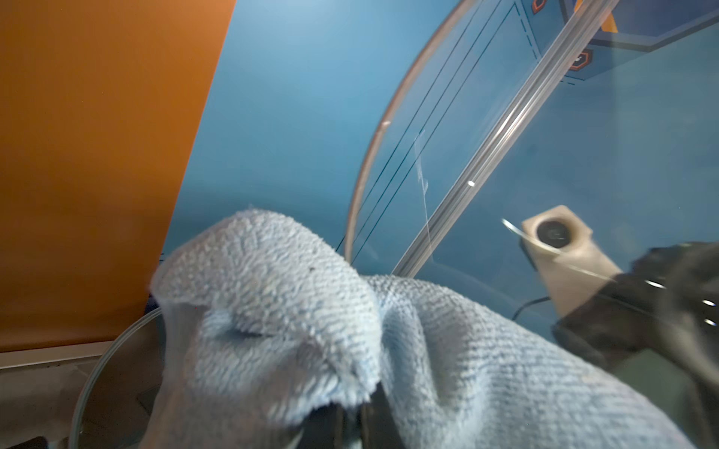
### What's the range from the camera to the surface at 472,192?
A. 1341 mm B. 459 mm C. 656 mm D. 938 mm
C. 656 mm

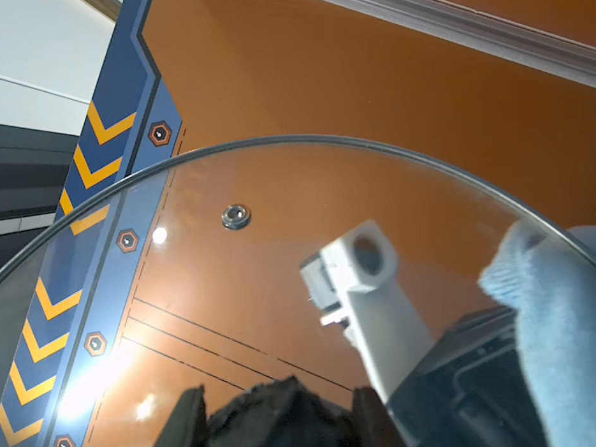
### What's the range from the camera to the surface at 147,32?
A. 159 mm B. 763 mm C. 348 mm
B. 763 mm

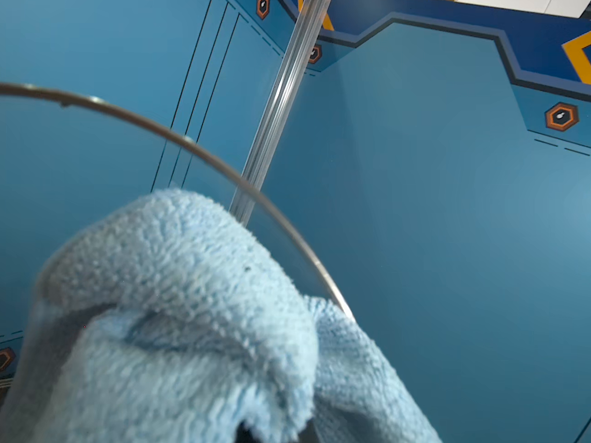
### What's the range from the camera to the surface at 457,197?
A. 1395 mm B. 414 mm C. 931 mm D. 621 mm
D. 621 mm

